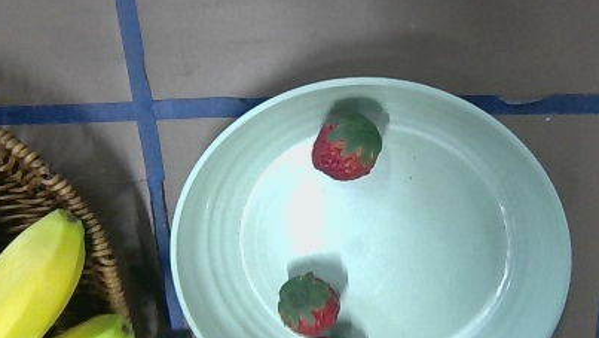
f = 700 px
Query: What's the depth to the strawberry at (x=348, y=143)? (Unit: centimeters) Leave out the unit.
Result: 30.9
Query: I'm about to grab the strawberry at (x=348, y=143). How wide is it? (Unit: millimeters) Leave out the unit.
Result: 27
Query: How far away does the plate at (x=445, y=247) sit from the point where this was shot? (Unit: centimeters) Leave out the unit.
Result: 35.5
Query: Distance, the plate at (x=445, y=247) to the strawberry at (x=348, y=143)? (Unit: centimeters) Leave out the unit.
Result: 8.5
